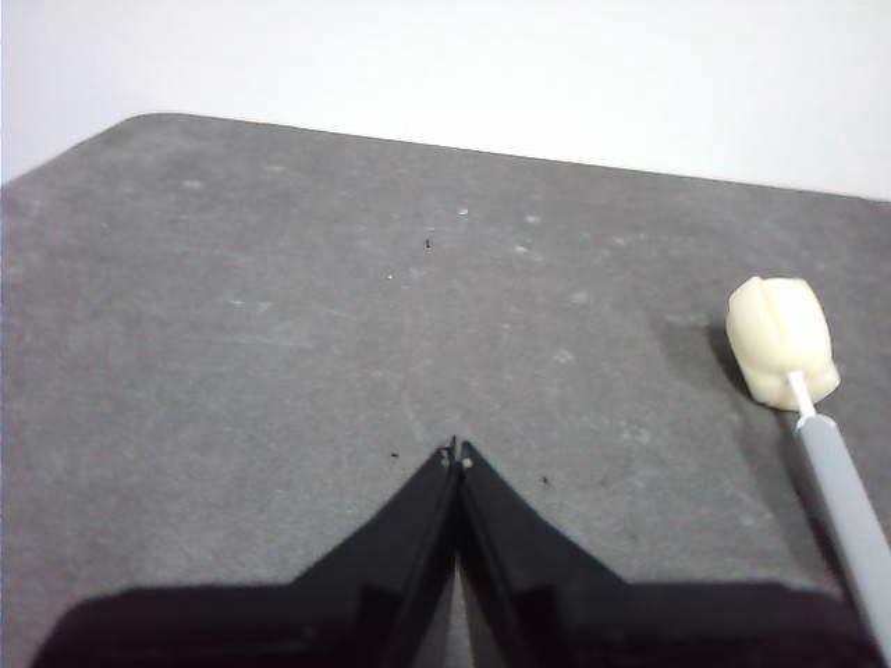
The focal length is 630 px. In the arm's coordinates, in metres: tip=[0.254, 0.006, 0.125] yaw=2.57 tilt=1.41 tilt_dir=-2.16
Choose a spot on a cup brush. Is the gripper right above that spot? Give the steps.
Cup brush: pixel (808, 404)
Where the gripper would land: below the image
Error right in the image ≈ 0.203 m
Error up in the image ≈ 0.177 m
Image right, in the arm's axes = (cos(yaw), sin(yaw)) = (cos(2.57), sin(2.57)) = (-0.841, 0.541)
Image up, in the arm's axes = (-sin(yaw), cos(yaw)) = (-0.541, -0.841)
Move = error right × image right + error up × image up = 0.203 × (-0.841, 0.541) + 0.177 × (-0.541, -0.841) = (-0.266, -0.039) m
Target = tip + move = (0.254, 0.006) + (-0.266, -0.039) = (-0.012, -0.033) m
Length of the move = √((-0.266)² + (-0.039)²) = 0.269 m
Lined up (within 0.02 m)? 0.269 ≥ 0.02, so no
